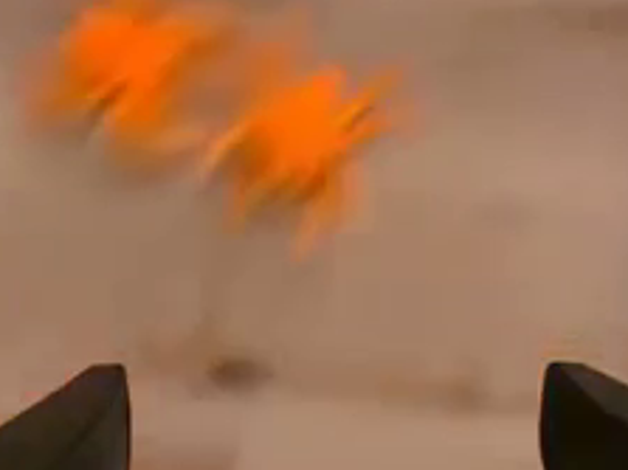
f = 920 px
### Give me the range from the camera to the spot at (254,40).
Roughly 5.5 in.

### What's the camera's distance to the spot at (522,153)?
Roughly 5.8 in.

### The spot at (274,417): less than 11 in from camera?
Yes.

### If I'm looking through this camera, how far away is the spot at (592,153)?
Roughly 5.9 in.

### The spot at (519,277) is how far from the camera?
Roughly 6.0 in.

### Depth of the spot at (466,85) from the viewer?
Roughly 5.7 in.

